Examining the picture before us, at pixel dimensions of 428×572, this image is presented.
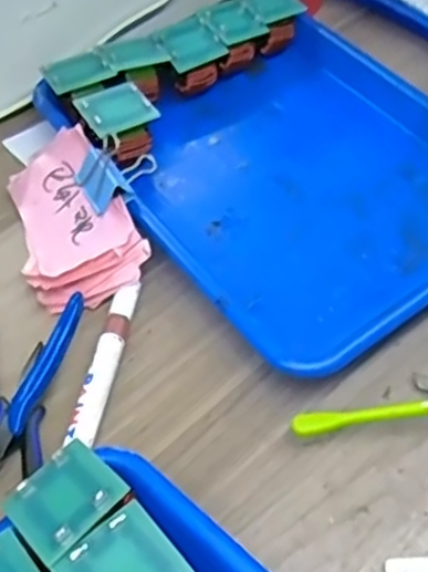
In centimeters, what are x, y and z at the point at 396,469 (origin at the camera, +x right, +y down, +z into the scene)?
(9.9, 9.9, 39.0)

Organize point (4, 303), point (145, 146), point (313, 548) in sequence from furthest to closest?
point (145, 146) → point (4, 303) → point (313, 548)

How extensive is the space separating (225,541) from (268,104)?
0.369 meters

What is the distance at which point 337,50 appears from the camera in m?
0.603

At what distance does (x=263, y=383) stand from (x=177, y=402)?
0.169 feet

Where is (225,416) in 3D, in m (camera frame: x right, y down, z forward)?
(0.007, 0.073, 0.412)

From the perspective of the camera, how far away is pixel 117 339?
1.408 feet

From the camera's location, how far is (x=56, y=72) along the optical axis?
1.732 ft

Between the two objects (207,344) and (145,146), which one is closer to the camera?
(207,344)

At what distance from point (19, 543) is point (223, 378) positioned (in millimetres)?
148

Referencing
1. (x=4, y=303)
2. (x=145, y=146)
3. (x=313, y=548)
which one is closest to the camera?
(x=313, y=548)

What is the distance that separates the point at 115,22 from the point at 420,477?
0.421 m

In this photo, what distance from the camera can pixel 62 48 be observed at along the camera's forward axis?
0.558 metres

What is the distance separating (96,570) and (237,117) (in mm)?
373

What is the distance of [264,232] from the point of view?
0.492m

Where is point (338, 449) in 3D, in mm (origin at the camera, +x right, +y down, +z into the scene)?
(69, 90, 399)

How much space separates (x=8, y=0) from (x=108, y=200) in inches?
6.95

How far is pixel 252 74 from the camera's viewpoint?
24.02 inches

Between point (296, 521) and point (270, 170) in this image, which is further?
point (270, 170)

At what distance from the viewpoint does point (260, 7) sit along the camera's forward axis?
0.594m

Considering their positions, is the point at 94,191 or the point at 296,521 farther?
the point at 94,191

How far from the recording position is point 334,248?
0.491 metres

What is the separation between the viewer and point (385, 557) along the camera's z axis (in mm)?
361
